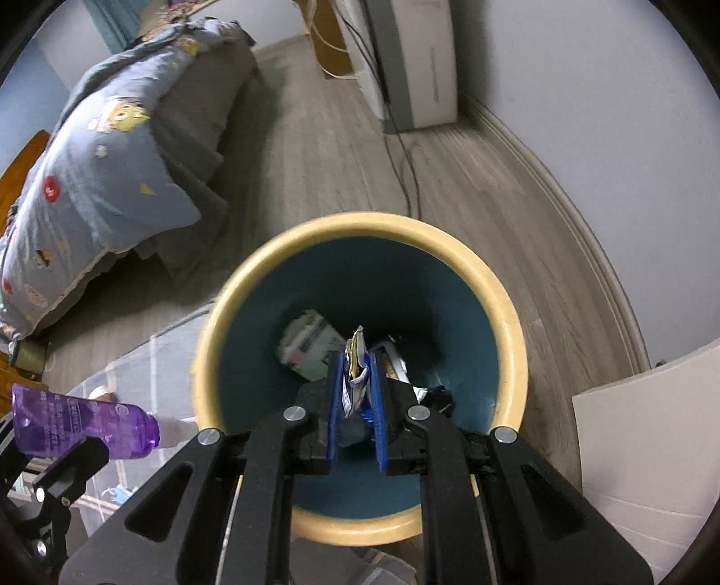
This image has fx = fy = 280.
Query: Is the surface at x=170, y=225 more remote from the camera than the surface at x=309, y=167? (Y/N)
Result: N
Query: Now determine: the crumpled wrapper near x=355, y=373 or the surface at x=213, y=260, which is farther from the camera?
Result: surface at x=213, y=260
Query: Is the camera closer to the trash bin near x=508, y=315 than to the surface at x=258, y=166? (Y/N)
Result: Y
Query: Is the surface at x=120, y=277 less than 30cm from the camera? (Y/N)
Result: N
